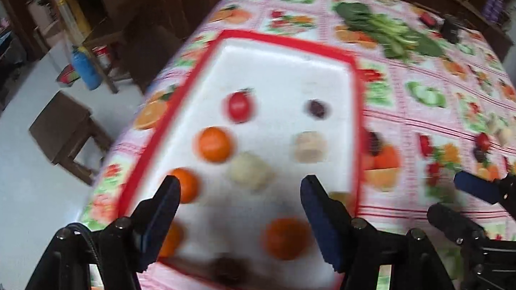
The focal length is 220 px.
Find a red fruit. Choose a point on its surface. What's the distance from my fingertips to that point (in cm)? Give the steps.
Where the fingertips would meet: at (239, 178), depth ≈ 13.1 cm
Red fruit: at (239, 106), depth ≈ 22.3 cm
Forward = object depth − fingertip depth = 22.3 − 13.1 = 9.2 cm
Right of the fingertips ≈ 0.0 cm
Down from the fingertips ≈ -4.9 cm
Distance = √(forward² + right² + down²) = √(9.2² + 0.0² + (-4.9)²) = 10.4 cm
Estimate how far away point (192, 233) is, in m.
0.174
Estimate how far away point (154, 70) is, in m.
0.784
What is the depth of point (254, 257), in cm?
15.9
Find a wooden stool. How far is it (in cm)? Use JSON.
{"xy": [64, 132], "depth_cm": 62.5}
